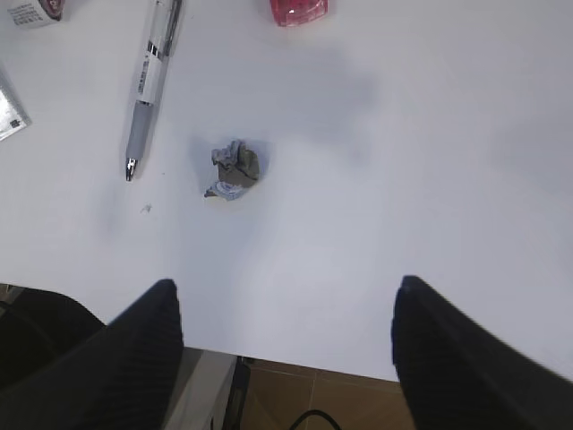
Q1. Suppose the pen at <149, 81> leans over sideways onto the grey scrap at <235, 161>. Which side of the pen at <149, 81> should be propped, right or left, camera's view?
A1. right

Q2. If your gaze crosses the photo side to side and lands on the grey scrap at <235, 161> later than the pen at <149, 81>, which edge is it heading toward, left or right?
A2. right

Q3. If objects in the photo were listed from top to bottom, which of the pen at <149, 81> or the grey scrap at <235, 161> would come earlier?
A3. the pen

